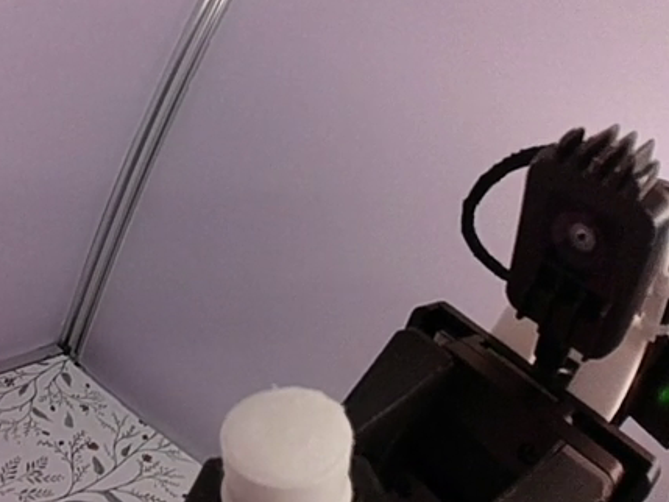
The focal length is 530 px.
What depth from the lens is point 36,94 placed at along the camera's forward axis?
501 millimetres

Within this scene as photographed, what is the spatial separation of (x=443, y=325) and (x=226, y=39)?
62.5 cm

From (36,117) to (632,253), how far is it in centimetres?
59.2

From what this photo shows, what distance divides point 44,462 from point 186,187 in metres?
0.41

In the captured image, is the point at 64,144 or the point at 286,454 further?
the point at 64,144

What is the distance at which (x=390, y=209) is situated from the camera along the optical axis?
0.65m

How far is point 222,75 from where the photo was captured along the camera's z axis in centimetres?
69.2

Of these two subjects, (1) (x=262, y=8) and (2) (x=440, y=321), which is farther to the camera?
(1) (x=262, y=8)

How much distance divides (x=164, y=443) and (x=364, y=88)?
545 millimetres

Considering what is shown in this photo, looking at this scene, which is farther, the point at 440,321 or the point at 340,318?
the point at 340,318

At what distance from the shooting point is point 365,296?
664 millimetres

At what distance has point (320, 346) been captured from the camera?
2.244 feet

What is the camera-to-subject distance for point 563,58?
0.58 m

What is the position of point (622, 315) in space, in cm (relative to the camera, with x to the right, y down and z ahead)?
(6.8, 1.6, 11.4)

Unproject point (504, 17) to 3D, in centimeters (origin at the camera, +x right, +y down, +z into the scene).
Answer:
(21.5, -28.2, 59.2)

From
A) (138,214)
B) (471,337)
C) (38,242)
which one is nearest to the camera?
(471,337)

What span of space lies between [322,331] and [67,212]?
375 mm

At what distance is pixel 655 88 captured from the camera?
1.808 ft

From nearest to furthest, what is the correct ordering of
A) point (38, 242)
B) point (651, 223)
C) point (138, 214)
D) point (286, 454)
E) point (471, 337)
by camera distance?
point (286, 454), point (651, 223), point (471, 337), point (38, 242), point (138, 214)

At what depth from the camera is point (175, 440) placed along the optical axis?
750mm

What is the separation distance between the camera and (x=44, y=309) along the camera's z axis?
70.7 centimetres

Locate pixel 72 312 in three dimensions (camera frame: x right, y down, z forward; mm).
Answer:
(-411, 103, 768)
